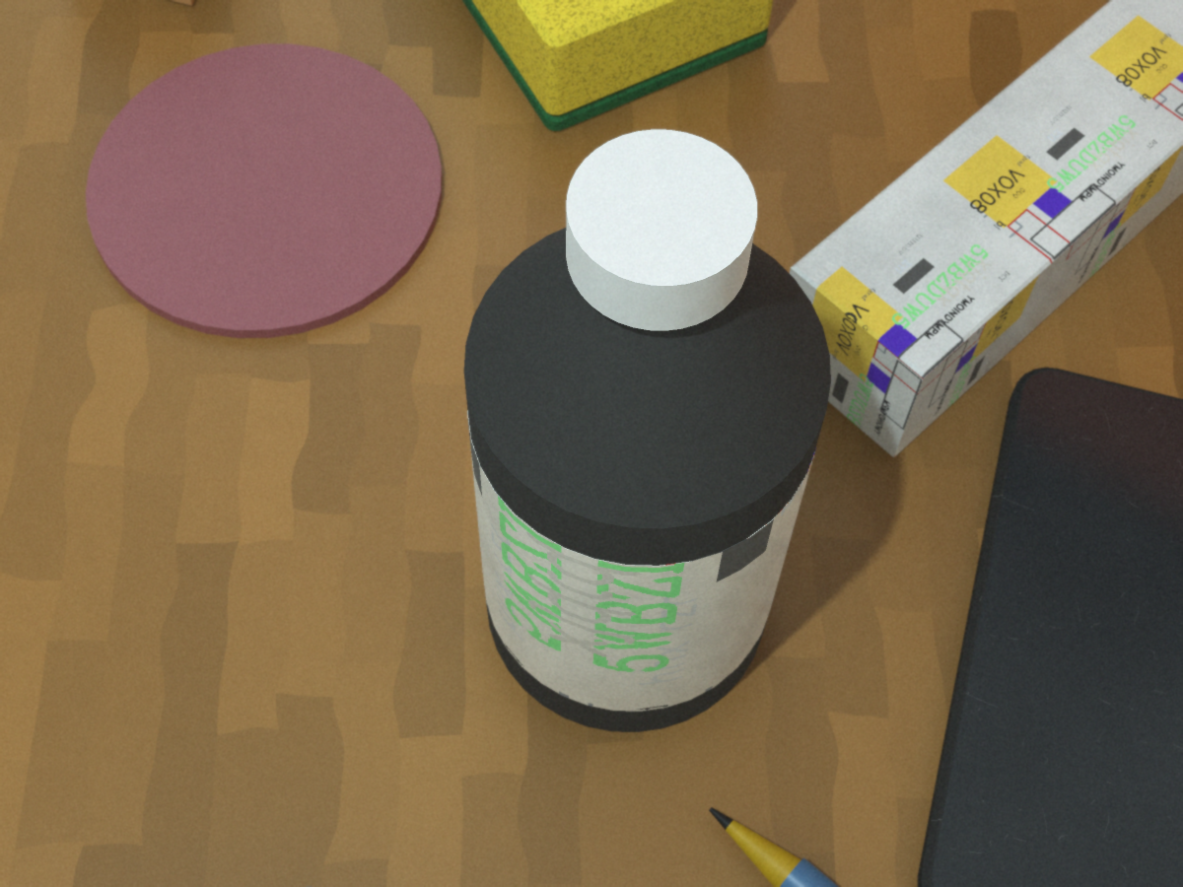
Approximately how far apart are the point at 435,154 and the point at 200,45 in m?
0.080

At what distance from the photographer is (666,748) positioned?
0.390m

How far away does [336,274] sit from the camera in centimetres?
44.4

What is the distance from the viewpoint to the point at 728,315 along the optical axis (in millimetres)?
281

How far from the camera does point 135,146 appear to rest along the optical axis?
18.21 inches

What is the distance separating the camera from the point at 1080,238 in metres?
0.412

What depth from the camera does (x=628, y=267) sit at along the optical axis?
262 mm

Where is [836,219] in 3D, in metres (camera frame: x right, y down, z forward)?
(0.066, -0.060, 0.460)

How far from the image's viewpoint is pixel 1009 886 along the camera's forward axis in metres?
0.368

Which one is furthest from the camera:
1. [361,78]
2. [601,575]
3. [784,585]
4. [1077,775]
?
[361,78]

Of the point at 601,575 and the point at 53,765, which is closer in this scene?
the point at 601,575

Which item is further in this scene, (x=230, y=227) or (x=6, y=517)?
(x=230, y=227)

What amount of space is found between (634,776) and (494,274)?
5.51 inches

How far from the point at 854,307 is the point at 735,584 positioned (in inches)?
3.81

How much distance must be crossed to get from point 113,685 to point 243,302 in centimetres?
10.5

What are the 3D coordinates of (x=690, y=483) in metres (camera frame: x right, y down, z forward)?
(0.017, 0.007, 0.291)

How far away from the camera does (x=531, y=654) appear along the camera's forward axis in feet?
1.215
